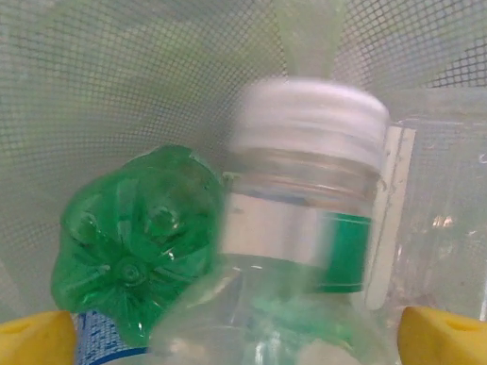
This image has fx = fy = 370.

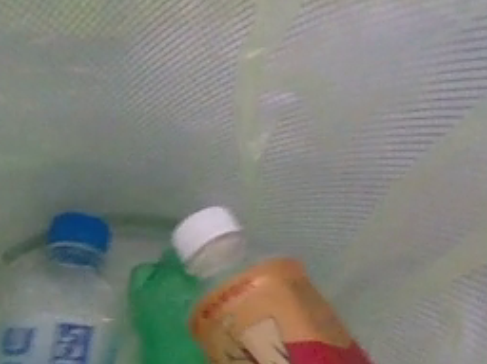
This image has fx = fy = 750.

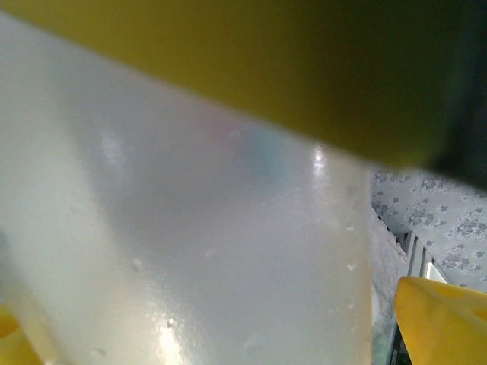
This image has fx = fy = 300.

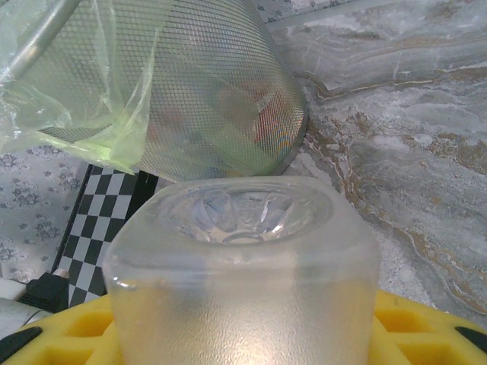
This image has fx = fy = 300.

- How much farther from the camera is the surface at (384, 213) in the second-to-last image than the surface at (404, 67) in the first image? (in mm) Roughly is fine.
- 476 millimeters.
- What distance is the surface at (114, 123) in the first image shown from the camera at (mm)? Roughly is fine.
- 201 millimeters.
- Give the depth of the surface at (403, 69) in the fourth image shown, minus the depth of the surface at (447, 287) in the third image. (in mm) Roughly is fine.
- 253 millimeters.
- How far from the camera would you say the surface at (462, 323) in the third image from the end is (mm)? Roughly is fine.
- 272 millimeters.
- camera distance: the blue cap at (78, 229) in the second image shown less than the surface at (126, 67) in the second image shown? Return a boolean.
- False
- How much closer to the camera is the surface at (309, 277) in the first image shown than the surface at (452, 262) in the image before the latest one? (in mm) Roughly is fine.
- 503 millimeters.
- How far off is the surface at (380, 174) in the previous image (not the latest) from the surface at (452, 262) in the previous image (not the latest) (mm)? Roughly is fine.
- 237 millimeters.
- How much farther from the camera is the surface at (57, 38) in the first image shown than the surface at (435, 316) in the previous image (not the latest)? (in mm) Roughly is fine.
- 72 millimeters.
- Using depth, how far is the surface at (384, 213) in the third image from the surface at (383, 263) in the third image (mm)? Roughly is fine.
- 173 millimeters.
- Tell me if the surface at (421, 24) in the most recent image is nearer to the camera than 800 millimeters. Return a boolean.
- True
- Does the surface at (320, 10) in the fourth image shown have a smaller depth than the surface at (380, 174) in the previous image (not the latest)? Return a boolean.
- True
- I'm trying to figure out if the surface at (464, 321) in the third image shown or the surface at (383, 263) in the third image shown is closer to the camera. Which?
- The surface at (464, 321) in the third image shown.
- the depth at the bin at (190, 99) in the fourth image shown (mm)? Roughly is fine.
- 235 millimeters.
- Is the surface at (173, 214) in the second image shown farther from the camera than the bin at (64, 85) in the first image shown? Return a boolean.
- True
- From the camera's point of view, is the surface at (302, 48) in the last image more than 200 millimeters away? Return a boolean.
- True
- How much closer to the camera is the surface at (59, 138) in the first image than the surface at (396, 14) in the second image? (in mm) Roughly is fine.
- 63 millimeters.
